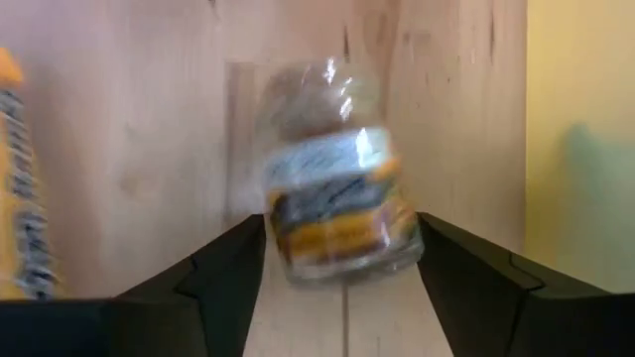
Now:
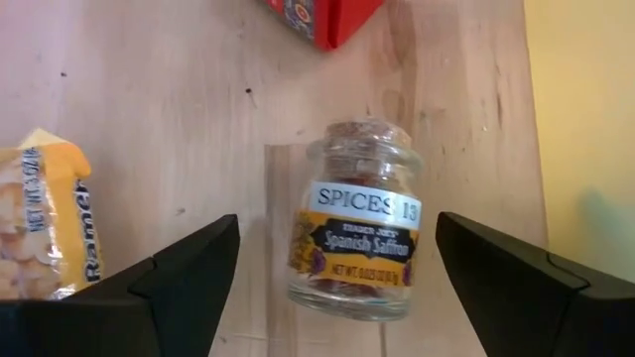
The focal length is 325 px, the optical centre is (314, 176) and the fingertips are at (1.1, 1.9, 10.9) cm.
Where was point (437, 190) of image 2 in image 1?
[416, 121]
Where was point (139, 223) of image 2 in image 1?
[86, 152]
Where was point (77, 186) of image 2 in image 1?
[6, 106]
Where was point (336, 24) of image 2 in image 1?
out of view
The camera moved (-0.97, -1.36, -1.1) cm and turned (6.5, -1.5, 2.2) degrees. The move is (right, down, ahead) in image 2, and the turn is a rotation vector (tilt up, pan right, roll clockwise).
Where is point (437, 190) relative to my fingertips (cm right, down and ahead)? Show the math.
Match in image 1: (416, 121)
Lens distortion: small
Corrected for the turn = (416, 121) rotated by (-6.5, 1.5, -2.2) degrees = (423, 154)
Shift in y = 154 − 190 = -36 px
Pixels from centre = 154 − 176 = -22 px
Depth = (focal length × move down − pixels from centre × move ahead) ÷ shift = (325 × (-1.36) − (-22) × (-1.1)) ÷ (-36) = (-442 − 24.2) ÷ (-36) = -466.2 ÷ (-36) = 12.9 cm
Right of the camera = (x − centre x) × depth ÷ focal length = (437 − 314) × 12.9 ÷ 325 = 4.9 cm
Down from the camera = (y − centre y) × depth ÷ focal length = (190 − 176) × 12.9 ÷ 325 = 0.6 cm
Offset = (right, down, depth) − fingertips = (4.9, 0.6, 12.9) − (1.1, 1.9, 10.9) = (3.8, -1.3, 2.0) cm
Between the fingers? no
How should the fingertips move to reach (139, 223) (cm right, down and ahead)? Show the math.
Match in image 1: (86, 152)
Lens distortion: small
Corrected for the turn = (86, 152) rotated by (-6.5, 1.5, -2.2) degrees = (99, 197)
Shift in x = 99 − 139 = -40 px
Pixels from centre = 99 − 314 = -215 px
Depth = (focal length × move right − pixels from centre × move ahead) ÷ shift = (325 × (-0.97) − (-215) × (-1.1)) ÷ (-40) = (-315.25 − 236.5) ÷ (-40) = -551.75 ÷ (-40) = 13.8 cm
Right of the camera = (x − centre x) × depth ÷ focal length = (139 − 314) × 13.8 ÷ 325 = -7.4 cm
Down from the camera = (y − centre y) × depth ÷ focal length = (223 − 176) × 13.8 ÷ 325 = 2.0 cm
Offset = (right, down, depth) − fingertips = (-7.4, 2.0, 13.8) − (1.1, 1.9, 10.9) = (-8.5, 0.1, 2.9) cm
Between the fingers? no
